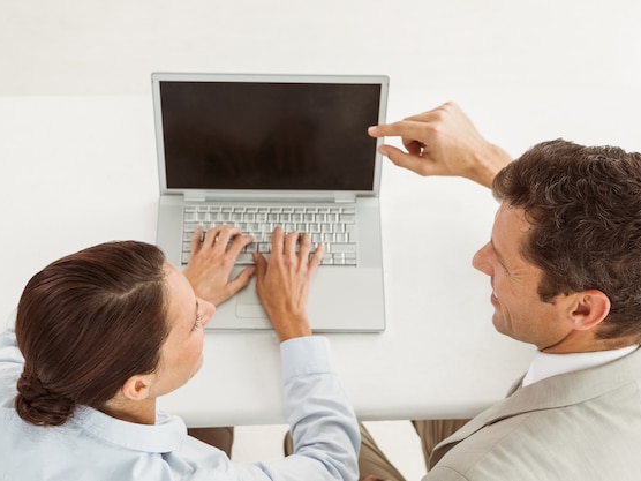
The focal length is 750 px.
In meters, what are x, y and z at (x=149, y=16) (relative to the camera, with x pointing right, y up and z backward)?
(-0.63, 0.83, -2.75)

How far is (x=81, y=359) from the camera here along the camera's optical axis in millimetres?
908

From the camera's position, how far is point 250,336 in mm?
1334

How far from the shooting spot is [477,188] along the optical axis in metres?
1.54

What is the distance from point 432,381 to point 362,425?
1.78 ft

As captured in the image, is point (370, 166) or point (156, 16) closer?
point (370, 166)

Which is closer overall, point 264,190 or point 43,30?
point 264,190

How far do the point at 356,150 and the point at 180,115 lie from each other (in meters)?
0.33

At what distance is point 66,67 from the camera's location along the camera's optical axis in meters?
2.67

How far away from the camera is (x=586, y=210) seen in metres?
1.00

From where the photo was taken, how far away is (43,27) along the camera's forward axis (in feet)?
8.95

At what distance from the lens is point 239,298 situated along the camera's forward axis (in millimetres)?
1358

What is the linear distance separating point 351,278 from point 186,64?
1.53 m

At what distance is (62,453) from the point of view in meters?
0.96

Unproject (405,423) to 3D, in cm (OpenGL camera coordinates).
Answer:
(23, -51, -206)

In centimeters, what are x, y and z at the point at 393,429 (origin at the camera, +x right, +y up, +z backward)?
(20, -52, -205)

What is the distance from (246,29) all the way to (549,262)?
76.9 inches

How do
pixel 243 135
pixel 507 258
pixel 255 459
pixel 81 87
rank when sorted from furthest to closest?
pixel 81 87 > pixel 255 459 > pixel 243 135 > pixel 507 258

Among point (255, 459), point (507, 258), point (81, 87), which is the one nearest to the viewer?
point (507, 258)

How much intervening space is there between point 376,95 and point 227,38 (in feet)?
5.06

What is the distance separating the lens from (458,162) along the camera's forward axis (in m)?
1.47

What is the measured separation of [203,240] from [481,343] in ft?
1.80
